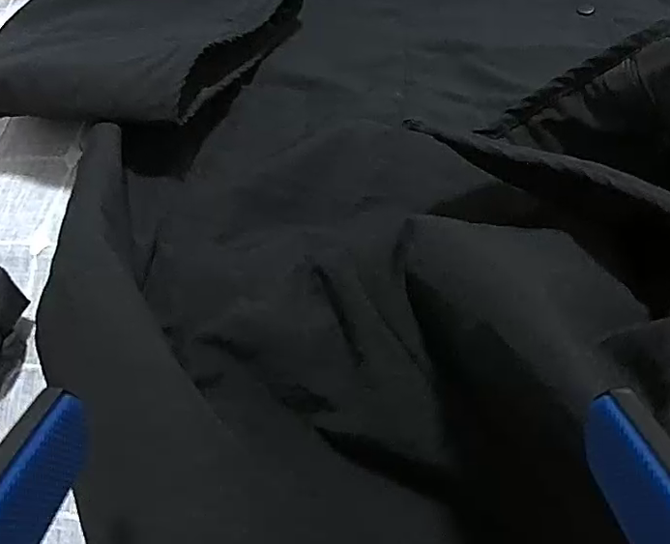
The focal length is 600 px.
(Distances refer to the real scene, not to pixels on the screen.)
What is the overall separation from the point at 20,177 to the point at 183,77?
0.13 meters

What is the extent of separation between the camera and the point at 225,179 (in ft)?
0.94

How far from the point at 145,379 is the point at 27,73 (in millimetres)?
210

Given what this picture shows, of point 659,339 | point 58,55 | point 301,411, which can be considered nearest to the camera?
point 659,339

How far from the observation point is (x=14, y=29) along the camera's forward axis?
0.33 metres

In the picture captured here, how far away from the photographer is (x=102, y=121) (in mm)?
281

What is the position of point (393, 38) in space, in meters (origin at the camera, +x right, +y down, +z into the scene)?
(0.037, -0.146, 0.351)

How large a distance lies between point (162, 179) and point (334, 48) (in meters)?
0.14

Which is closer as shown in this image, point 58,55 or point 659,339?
point 659,339

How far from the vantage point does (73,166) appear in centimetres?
31.9

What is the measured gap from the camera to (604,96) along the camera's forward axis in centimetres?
21.3

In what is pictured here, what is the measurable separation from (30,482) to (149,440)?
4.04 inches

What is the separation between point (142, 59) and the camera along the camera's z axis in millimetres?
285

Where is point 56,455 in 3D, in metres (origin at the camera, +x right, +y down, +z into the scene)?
(-0.049, 0.033, 0.094)

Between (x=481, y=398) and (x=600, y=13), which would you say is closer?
(x=481, y=398)

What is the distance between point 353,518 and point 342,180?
0.15 metres

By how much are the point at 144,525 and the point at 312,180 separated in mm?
167

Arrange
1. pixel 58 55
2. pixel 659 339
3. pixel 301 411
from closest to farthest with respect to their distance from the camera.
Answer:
pixel 659 339, pixel 301 411, pixel 58 55

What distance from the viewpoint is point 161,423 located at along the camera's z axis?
0.18 m

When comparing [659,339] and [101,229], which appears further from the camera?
[101,229]

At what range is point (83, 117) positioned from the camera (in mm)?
284

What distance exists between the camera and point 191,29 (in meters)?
0.31

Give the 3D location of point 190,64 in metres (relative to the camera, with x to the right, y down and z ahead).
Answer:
(-0.072, -0.103, 0.278)
